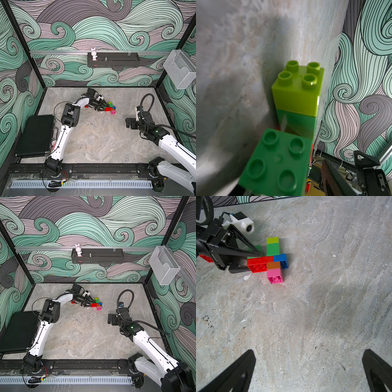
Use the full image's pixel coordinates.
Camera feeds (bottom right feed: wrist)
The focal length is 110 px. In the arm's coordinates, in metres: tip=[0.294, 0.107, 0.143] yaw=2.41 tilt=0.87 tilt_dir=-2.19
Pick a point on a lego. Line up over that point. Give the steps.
Lego: at (274, 258)
Where the gripper would land: (315, 348)
Gap right in the image ≈ -0.097 m
Gap up in the image ≈ 0.192 m
Image right, in the arm's axes = (cos(yaw), sin(yaw)) = (cos(2.41), sin(2.41)) = (-0.744, 0.668)
Image up, in the arm's axes = (-sin(yaw), cos(yaw)) = (-0.668, -0.744)
Move = gap right * image right + gap up * image up = -0.097 * (-0.744, 0.668) + 0.192 * (-0.668, -0.744) = (-0.056, -0.208) m
New position = tip + move = (0.294, 0.107) + (-0.056, -0.208) = (0.238, -0.101) m
Distance to move = sqrt((-0.056)^2 + (-0.208)^2) = 0.215 m
Lined up before moving (within 0.02 m)? 0.215 >= 0.02, so no
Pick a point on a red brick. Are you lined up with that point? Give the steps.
Red brick: at (259, 264)
Where the gripper would land: (315, 348)
Gap right in the image ≈ -0.136 m
Gap up in the image ≈ 0.182 m
Image right, in the arm's axes = (cos(yaw), sin(yaw)) = (cos(2.41), sin(2.41)) = (-0.744, 0.668)
Image up, in the arm's axes = (-sin(yaw), cos(yaw)) = (-0.668, -0.744)
Move = gap right * image right + gap up * image up = -0.136 * (-0.744, 0.668) + 0.182 * (-0.668, -0.744) = (-0.020, -0.226) m
New position = tip + move = (0.294, 0.107) + (-0.020, -0.226) = (0.274, -0.119) m
Distance to move = sqrt((-0.020)^2 + (-0.226)^2) = 0.227 m
Lined up (within 0.02 m)? 0.227 >= 0.02, so no
